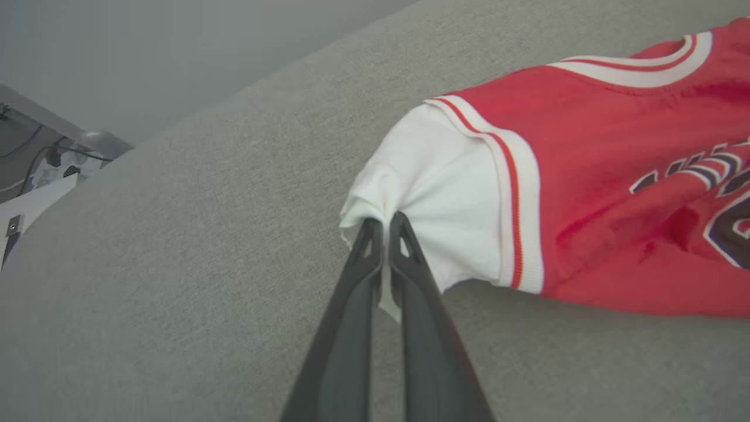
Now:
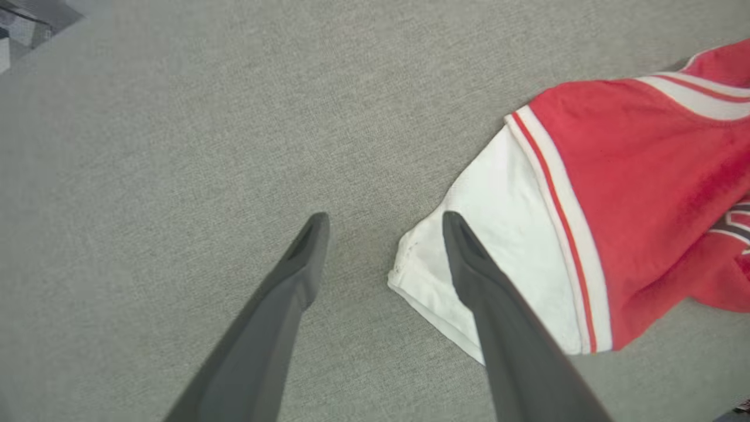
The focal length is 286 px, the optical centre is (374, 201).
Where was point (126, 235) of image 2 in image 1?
[134, 327]
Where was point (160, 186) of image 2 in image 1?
[170, 277]
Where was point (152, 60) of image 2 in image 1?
[177, 173]
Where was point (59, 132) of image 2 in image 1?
[97, 237]
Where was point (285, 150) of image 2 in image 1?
[279, 233]
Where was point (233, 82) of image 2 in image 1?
[238, 182]
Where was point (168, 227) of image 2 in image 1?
[172, 315]
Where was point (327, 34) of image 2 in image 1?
[315, 136]
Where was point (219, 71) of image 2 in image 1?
[228, 175]
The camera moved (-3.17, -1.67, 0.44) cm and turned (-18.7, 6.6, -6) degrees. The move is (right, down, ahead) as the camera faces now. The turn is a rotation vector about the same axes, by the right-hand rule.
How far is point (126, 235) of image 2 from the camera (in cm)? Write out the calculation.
In image 1: (134, 327)
Lens distortion: too large to triangulate
Depth: about 18.6 cm
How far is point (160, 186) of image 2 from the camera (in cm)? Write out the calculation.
In image 1: (170, 277)
Lens distortion: small
Without the rotation = (170, 277) rotated by (18.7, -6.6, 6) degrees = (118, 160)
Parallax in x = 118 - 160 = -42 px
Pixels from centre = 118 - 374 = -256 px
Depth = (focal length * move right - pixels from centre * move ahead) / parallax = (286 * (-3.17) - (-256) * 0.44) / (-42) = (-906.62 - (-112.64)) / (-42) = -793.98 / (-42) = 18.9 cm
